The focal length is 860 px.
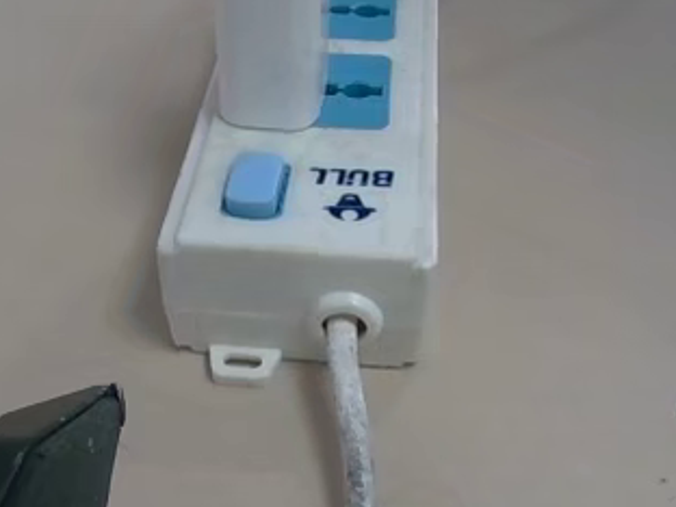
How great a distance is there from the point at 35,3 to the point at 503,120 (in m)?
0.165

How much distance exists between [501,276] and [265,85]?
0.078 m

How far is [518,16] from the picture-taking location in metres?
0.317

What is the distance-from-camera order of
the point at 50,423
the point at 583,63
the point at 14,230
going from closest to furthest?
the point at 50,423, the point at 14,230, the point at 583,63

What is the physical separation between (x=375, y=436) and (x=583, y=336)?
0.201ft

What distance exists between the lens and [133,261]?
220 millimetres

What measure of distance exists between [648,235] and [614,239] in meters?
0.011

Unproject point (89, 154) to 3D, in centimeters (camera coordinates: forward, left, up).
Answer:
(24.7, 7.1, 2.8)

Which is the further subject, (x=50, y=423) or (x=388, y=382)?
(x=388, y=382)

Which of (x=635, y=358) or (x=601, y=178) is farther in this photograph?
(x=601, y=178)

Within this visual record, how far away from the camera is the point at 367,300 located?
0.183 metres

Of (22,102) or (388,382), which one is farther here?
(22,102)

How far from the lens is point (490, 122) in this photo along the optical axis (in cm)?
27.2

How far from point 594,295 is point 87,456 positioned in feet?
0.533

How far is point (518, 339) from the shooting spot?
0.687 feet

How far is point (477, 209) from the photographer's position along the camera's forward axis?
243 mm

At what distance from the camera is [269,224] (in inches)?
7.12

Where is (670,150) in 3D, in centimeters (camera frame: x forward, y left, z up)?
(26.7, -10.1, 3.1)

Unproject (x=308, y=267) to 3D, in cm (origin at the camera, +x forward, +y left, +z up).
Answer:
(17.8, 0.6, -0.3)

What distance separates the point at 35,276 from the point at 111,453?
127mm

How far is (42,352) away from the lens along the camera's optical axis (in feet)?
0.648

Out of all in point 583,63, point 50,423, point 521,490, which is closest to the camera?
point 50,423

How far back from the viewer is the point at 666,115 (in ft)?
0.917
